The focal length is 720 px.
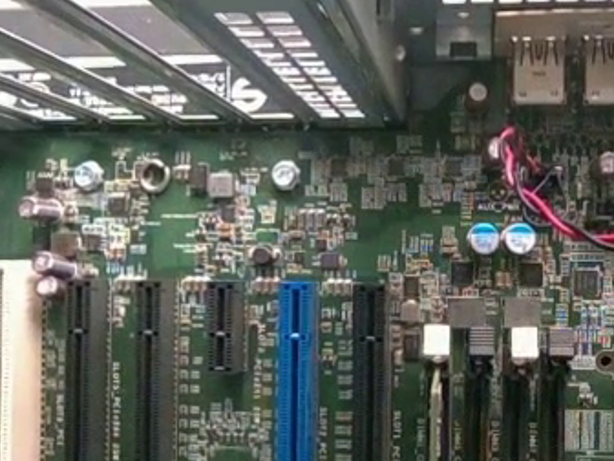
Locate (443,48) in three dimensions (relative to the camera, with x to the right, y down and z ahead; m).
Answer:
(0.033, -0.045, 0.175)

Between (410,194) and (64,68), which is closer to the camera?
(64,68)

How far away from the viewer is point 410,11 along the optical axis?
16.6 centimetres

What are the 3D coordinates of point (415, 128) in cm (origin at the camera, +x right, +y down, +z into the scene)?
(3.1, -2.9, 20.2)

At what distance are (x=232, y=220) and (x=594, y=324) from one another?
10.6 centimetres

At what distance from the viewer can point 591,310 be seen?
0.19 metres

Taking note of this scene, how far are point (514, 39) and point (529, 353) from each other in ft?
0.26

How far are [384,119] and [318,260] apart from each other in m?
0.04

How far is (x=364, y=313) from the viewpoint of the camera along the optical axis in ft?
0.63

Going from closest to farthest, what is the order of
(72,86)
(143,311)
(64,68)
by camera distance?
(64,68) < (72,86) < (143,311)

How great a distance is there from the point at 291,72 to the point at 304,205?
6.5 cm

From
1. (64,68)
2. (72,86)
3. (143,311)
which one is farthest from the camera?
(143,311)

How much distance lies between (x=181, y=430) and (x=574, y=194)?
13.0 centimetres

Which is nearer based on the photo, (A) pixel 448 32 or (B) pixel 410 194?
(A) pixel 448 32

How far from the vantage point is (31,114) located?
0.21 m

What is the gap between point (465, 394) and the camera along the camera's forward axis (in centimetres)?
19.3

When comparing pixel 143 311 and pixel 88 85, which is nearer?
pixel 88 85

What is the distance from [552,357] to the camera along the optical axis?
0.17 m

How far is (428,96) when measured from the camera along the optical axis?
20.0 centimetres

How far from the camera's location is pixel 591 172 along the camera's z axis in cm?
18.6

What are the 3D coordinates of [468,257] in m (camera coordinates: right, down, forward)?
(0.045, 0.007, 0.196)

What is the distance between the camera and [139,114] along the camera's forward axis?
0.21 m

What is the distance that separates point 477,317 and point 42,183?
13.3 centimetres
